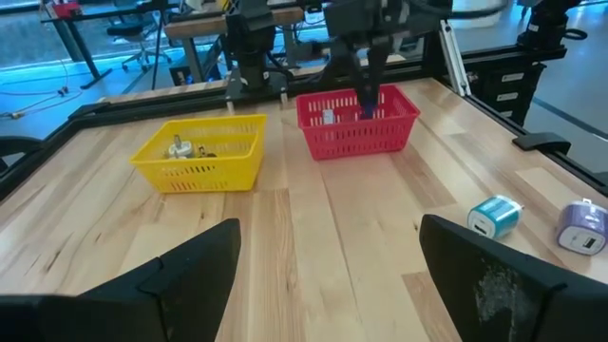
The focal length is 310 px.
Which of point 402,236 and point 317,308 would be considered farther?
point 402,236

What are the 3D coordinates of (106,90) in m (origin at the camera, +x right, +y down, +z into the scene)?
(-2.243, -0.941, 3.438)

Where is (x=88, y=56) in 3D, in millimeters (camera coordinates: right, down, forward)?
(-2873, -1557, 4030)

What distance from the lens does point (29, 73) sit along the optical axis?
414.2 cm

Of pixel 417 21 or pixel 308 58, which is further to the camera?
pixel 308 58

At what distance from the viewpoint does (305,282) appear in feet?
0.88

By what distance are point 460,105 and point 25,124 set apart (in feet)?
12.19

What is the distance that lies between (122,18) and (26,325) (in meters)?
4.95

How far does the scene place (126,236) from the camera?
1.119ft

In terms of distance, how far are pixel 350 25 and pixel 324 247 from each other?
0.24 m

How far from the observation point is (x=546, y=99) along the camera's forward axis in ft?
7.70

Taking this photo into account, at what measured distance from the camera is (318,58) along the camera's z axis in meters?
0.41

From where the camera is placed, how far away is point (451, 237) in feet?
0.29

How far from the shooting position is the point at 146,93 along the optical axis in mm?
727

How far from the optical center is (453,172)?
37.1cm

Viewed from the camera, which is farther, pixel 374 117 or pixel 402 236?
pixel 374 117

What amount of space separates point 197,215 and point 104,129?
15.21 inches
